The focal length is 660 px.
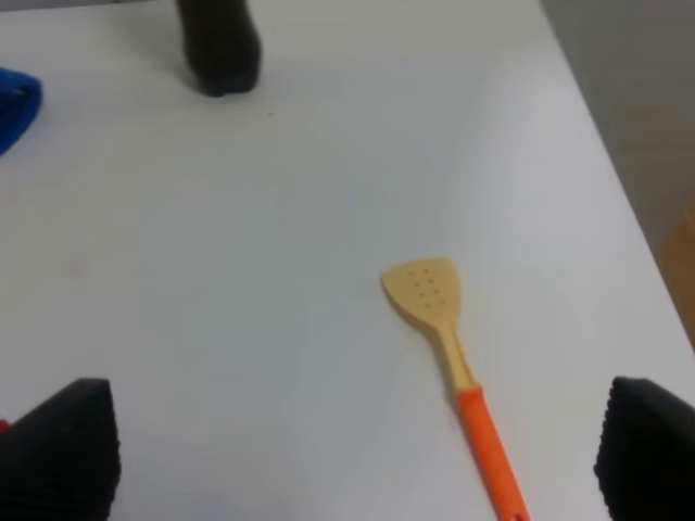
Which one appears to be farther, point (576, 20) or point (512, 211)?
point (576, 20)

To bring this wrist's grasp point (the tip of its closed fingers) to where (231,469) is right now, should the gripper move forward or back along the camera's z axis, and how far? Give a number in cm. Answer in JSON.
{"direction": "forward", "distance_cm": 25.3}

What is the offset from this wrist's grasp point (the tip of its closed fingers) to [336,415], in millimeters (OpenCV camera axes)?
(-11, 62, 274)

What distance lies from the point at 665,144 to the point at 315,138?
0.647 metres

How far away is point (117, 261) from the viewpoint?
457mm

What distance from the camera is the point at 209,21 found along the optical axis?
1.651ft

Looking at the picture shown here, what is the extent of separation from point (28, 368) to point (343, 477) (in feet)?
0.667

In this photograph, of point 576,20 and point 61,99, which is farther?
point 576,20

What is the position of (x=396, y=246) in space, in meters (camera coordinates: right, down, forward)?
(0.033, -0.010, 0.470)

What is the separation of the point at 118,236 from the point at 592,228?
341mm

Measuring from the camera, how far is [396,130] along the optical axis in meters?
0.542

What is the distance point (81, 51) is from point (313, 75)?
0.207 meters

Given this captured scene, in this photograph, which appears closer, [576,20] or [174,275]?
[174,275]

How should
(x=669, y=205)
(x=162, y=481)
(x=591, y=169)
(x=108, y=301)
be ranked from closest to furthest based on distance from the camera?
1. (x=162, y=481)
2. (x=108, y=301)
3. (x=591, y=169)
4. (x=669, y=205)

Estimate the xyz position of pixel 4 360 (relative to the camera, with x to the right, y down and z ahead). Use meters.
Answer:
(-0.212, 0.061, 0.410)

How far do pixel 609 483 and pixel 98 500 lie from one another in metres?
0.088

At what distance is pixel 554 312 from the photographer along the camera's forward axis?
0.442 metres

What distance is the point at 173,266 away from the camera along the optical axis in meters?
0.455

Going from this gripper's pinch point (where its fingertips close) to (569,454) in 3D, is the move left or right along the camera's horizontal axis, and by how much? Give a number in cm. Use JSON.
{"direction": "right", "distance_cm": 12.4}

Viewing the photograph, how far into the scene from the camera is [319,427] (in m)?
0.389

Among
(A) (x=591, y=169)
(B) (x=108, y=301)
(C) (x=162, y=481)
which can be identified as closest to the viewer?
(C) (x=162, y=481)

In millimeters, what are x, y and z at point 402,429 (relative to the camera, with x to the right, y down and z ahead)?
(31, 99, 390)

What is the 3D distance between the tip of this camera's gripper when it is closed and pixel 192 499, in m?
0.277

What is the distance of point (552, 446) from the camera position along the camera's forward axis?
15.23 inches

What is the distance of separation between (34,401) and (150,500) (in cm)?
9.7

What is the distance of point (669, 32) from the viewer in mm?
810

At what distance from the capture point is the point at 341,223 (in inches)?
19.00
